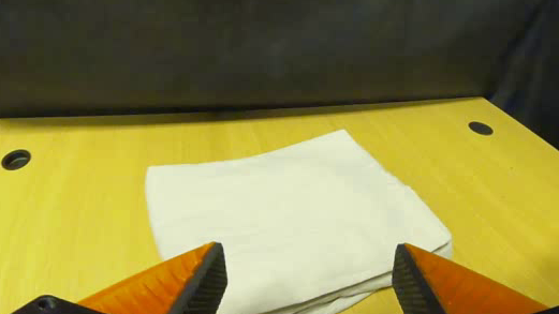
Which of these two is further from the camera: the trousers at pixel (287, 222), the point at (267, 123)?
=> point at (267, 123)
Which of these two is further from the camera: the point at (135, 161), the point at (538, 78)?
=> point at (538, 78)
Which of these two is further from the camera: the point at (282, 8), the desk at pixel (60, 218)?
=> point at (282, 8)
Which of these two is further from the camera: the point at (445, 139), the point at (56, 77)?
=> point at (445, 139)
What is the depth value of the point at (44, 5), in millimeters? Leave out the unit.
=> 341
